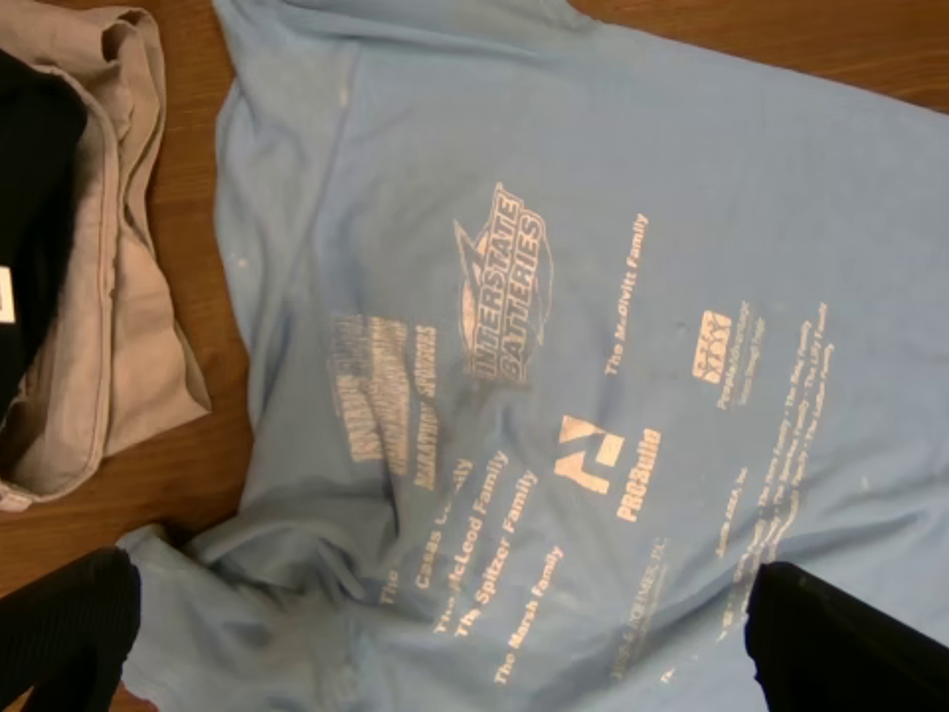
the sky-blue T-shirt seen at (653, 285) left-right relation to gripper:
Right
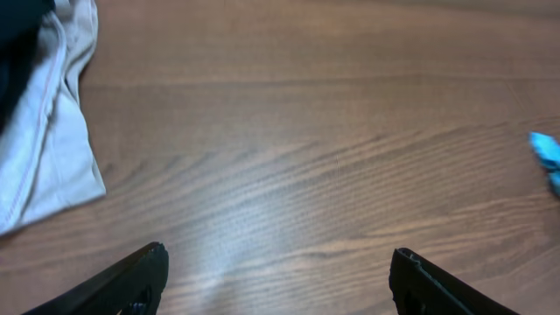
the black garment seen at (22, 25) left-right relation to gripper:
Left
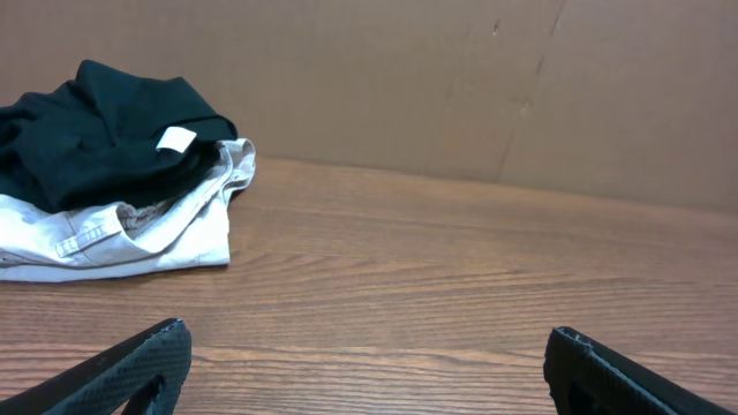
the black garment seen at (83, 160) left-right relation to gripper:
Left
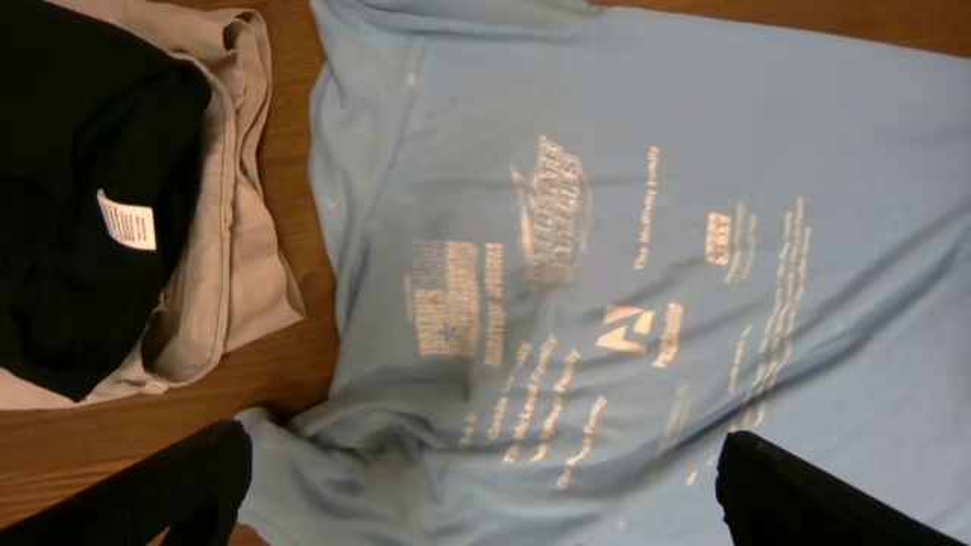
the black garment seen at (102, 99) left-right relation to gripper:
Left
